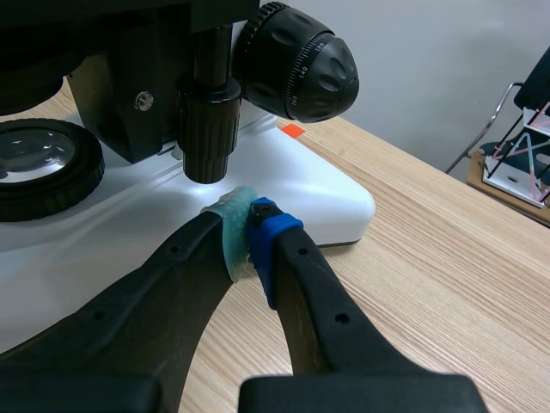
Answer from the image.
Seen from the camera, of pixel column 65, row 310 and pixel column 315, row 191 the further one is pixel column 315, row 191.
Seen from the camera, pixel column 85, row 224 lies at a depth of 16cm.
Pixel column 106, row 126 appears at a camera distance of 18cm.
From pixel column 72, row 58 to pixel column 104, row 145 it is 9cm.
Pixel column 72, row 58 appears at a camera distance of 11cm.
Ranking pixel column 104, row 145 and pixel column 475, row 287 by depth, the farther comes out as pixel column 475, row 287.
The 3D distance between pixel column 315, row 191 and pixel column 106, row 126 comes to 13cm.
